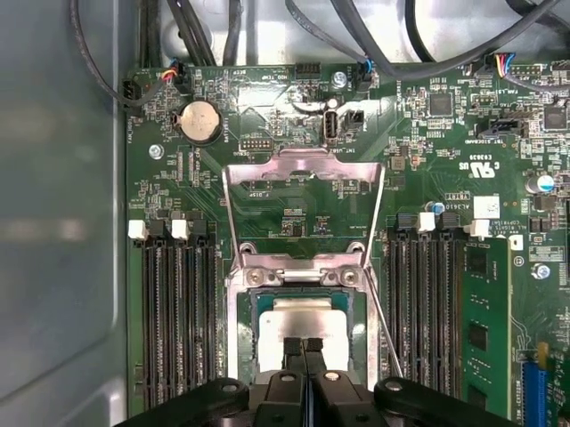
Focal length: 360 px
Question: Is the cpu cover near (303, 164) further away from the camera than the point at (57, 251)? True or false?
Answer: true

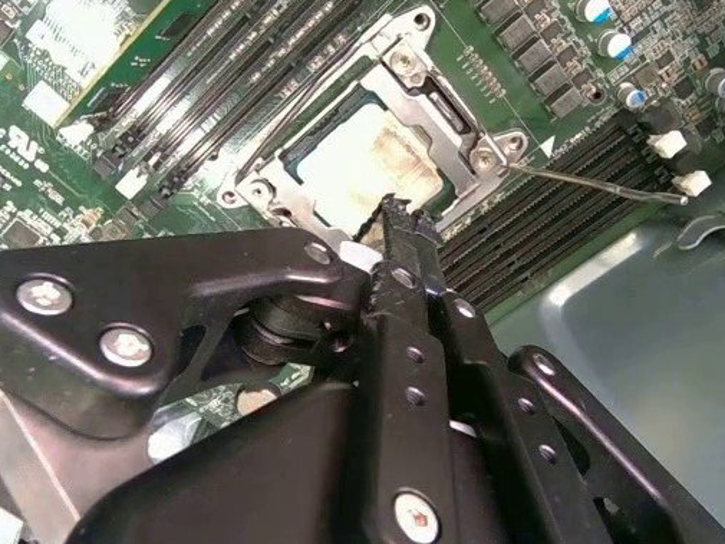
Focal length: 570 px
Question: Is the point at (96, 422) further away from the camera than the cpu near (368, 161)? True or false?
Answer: false

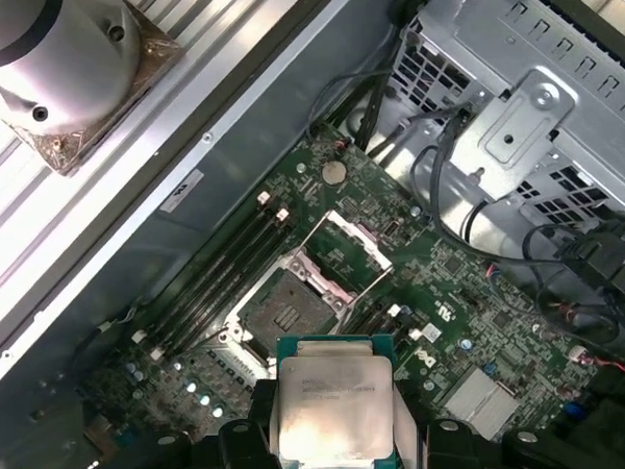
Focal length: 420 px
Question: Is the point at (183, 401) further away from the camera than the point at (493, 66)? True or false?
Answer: true

